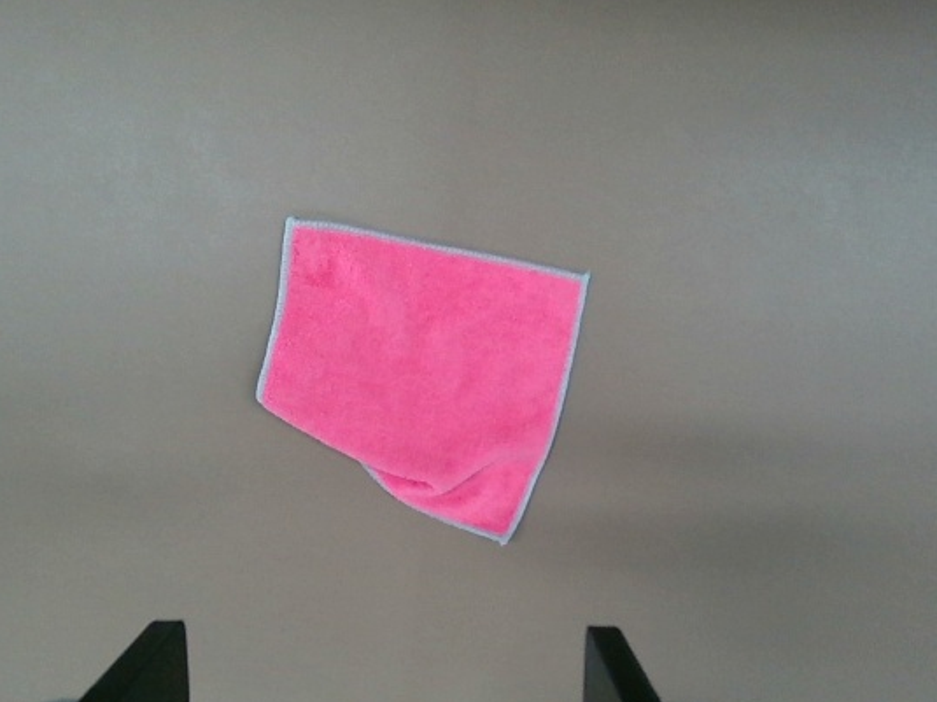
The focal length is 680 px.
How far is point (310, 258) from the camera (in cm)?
53.7
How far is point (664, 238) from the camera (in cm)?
52.7
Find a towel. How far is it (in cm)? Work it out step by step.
Position in the image: (419, 356)
Endpoints: (267, 352), (559, 411)
Span in pixels = sqrt((559 - 267)^2 + (411 - 352)^2) = 298 px
Physical span ≈ 24.2 cm
Depth = focal length * physical span / span in pixels = 680 * 24.2 / 298 = 55.2 cm
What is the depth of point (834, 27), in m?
0.498
